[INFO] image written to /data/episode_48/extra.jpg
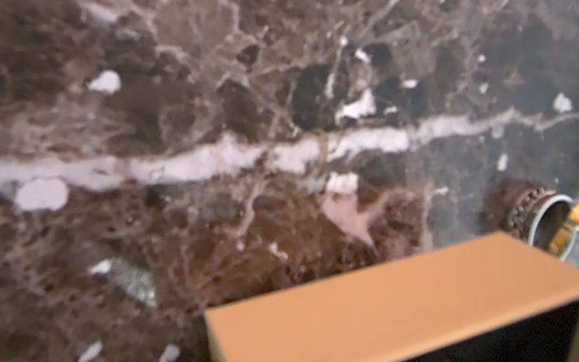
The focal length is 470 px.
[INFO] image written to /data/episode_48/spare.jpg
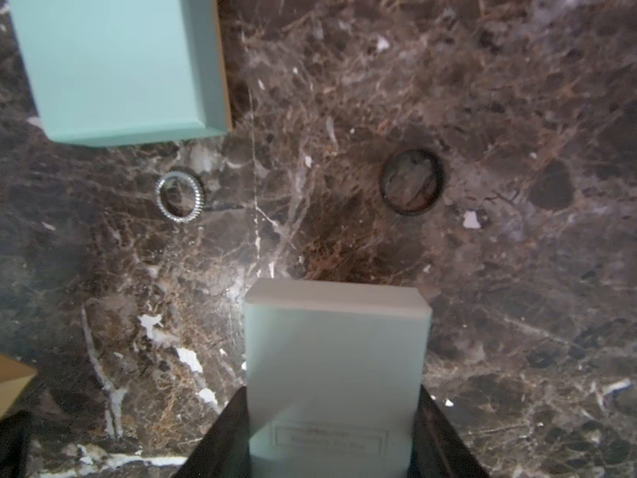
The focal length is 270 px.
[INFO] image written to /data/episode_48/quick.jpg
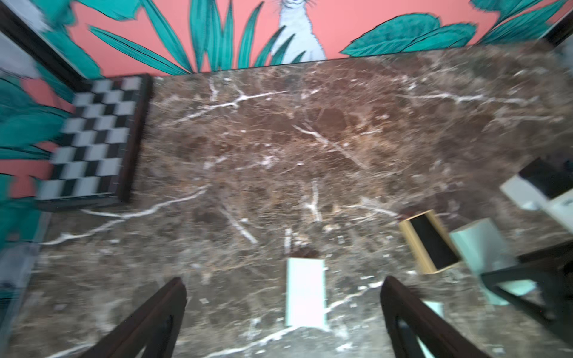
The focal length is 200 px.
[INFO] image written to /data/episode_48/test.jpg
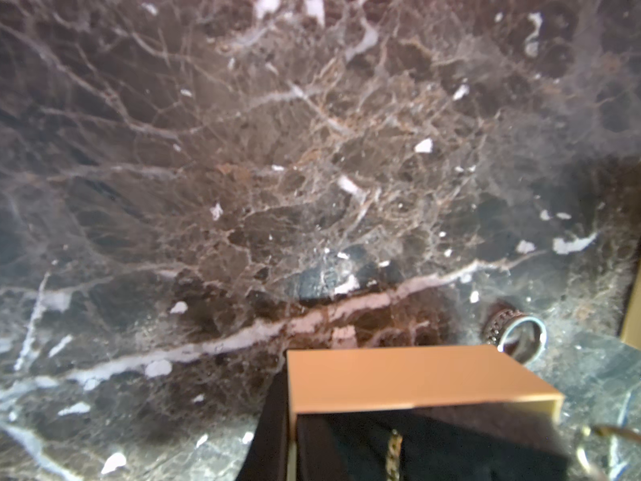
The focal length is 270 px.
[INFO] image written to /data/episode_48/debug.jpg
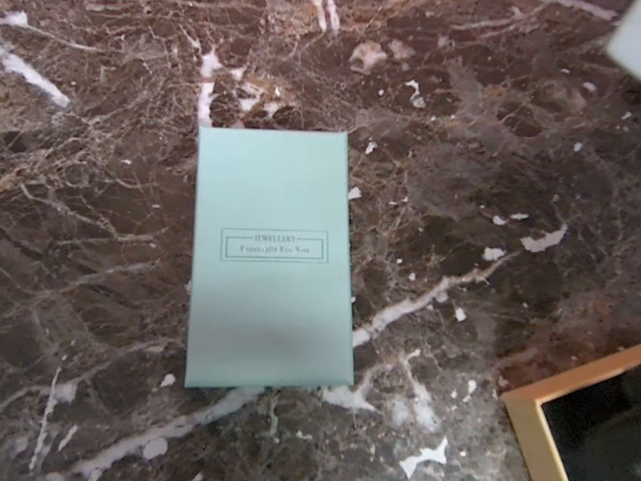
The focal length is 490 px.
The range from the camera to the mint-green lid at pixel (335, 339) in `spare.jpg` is seventy-three millimetres.
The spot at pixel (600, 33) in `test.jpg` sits one hundred six millimetres from the camera.
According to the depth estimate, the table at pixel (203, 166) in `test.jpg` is seventy-six millimetres from the camera.
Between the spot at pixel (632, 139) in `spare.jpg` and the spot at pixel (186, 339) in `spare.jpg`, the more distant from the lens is the spot at pixel (186, 339) in `spare.jpg`.
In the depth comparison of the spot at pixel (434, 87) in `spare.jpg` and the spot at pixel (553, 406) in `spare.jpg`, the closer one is the spot at pixel (434, 87) in `spare.jpg`.
